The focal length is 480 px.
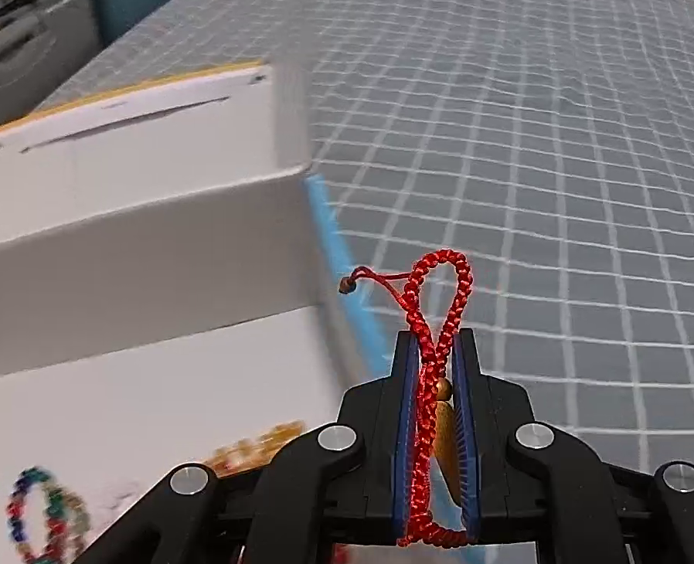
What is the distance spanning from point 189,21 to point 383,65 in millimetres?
439

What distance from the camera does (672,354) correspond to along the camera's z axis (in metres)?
0.291

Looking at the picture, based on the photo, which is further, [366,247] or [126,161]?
[126,161]

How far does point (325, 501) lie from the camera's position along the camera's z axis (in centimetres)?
6.9

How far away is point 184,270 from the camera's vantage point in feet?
0.938

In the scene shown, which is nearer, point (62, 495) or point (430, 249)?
point (62, 495)

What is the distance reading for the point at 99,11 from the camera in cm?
77.4

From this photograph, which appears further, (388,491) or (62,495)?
(62,495)

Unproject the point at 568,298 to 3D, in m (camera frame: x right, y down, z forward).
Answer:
(0.170, 0.015, 0.340)

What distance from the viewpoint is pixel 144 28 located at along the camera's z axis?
0.794 meters

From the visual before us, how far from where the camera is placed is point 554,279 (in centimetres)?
35.4

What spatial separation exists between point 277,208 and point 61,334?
186 millimetres

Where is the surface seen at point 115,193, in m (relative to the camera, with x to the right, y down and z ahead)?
(-0.242, -0.083, 0.443)

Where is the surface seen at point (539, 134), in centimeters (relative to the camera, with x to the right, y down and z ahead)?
(22.5, -17.5, 51.1)

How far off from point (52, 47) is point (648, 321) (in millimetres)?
990

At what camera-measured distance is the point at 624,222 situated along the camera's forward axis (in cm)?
39.8

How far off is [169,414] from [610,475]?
0.940 ft

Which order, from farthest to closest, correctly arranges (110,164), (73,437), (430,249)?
1. (110,164)
2. (430,249)
3. (73,437)

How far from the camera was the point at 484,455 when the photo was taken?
7.4cm

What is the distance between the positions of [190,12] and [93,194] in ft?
1.932

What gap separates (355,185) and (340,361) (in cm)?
19.6

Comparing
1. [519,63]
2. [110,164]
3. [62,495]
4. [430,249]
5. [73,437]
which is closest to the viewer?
[62,495]

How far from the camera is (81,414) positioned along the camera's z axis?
0.291m
